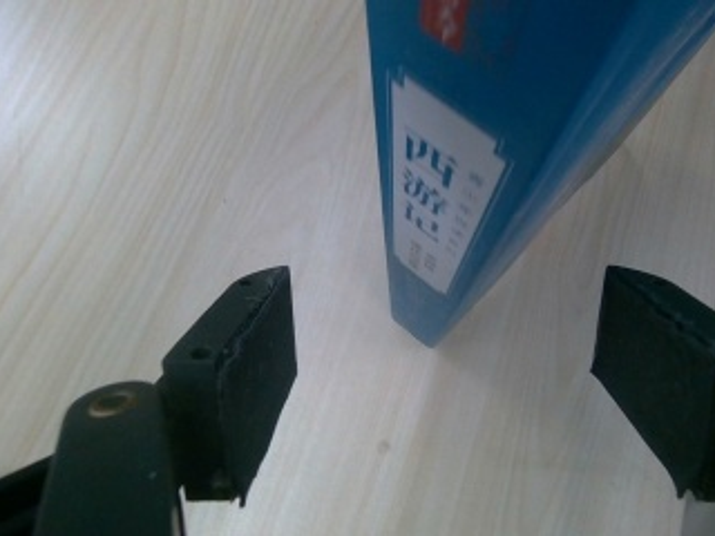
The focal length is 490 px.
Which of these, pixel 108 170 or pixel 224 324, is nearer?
pixel 224 324

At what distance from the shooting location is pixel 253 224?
281 mm

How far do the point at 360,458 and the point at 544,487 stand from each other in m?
0.093

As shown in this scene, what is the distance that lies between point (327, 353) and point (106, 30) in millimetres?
253

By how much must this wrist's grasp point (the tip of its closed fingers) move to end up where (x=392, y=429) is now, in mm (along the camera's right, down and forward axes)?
(-1, 75, 133)

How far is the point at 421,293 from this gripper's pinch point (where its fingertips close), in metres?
0.064

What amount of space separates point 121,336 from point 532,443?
0.222m

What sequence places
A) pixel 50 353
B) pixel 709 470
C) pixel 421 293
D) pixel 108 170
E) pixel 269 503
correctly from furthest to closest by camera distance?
pixel 108 170
pixel 50 353
pixel 269 503
pixel 421 293
pixel 709 470

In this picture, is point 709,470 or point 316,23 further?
point 316,23

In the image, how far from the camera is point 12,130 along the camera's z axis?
0.306m

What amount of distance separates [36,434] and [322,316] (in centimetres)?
15.4

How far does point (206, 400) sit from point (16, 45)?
1.168 feet

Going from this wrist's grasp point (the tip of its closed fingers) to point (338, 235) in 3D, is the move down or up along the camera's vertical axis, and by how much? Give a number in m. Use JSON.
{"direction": "up", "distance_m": 0.026}

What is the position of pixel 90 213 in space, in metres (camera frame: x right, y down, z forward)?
(-0.151, -0.031, 0.289)

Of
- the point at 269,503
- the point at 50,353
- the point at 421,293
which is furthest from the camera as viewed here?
the point at 50,353

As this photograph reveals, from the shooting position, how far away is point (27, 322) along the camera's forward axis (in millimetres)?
273

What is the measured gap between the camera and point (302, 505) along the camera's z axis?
0.239 metres

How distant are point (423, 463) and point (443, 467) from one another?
0.034ft

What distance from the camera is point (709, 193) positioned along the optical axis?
10.59 inches

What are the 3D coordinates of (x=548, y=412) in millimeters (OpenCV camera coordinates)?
(99, 75, 243)

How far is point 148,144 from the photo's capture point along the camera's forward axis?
299mm

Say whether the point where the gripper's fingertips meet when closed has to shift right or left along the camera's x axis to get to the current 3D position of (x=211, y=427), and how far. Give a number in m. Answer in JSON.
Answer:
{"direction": "left", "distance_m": 0.039}

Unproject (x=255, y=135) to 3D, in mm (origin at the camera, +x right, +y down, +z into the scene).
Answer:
(-60, -80, 297)

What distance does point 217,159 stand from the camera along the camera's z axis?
0.294 meters

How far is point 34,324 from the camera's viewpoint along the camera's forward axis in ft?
0.895

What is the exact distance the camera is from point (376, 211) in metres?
0.280

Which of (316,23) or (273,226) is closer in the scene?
(273,226)
